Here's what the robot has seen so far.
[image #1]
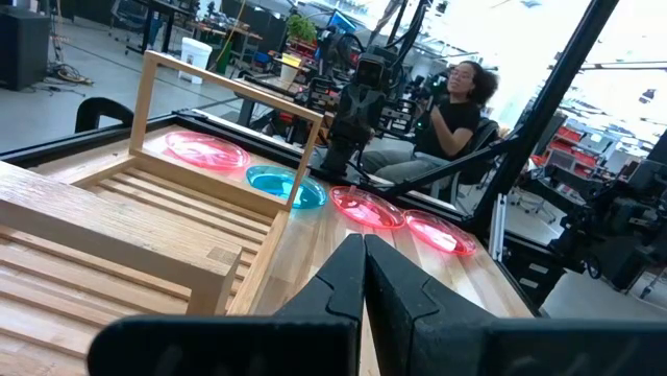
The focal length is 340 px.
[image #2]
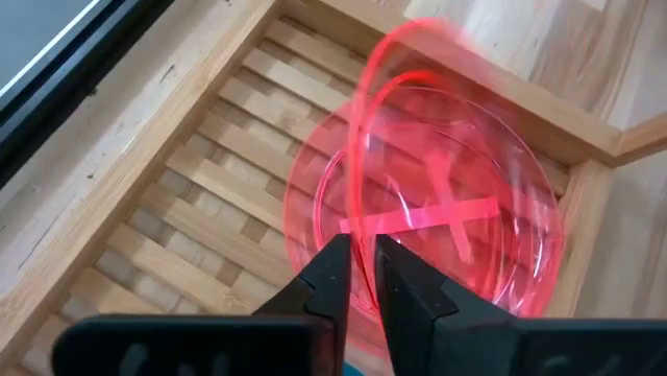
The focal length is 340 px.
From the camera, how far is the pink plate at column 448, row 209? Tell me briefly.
About 19.1cm from the camera.
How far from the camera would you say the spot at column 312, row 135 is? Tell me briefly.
Roughly 20.3cm from the viewpoint.
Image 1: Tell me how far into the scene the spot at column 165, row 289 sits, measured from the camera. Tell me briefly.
Roughly 31.2cm from the viewpoint.
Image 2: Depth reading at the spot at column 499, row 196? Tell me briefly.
19.9cm or so.
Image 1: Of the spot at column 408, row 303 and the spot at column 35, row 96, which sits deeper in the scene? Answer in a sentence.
It would be the spot at column 35, row 96.
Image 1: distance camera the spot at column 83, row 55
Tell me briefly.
430.8cm from the camera.
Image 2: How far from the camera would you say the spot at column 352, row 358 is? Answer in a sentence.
It's about 17.4cm away.
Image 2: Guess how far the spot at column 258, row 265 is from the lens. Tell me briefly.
Close to 18.1cm.
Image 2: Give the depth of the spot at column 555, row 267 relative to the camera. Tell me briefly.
Roughly 18.3cm from the viewpoint.
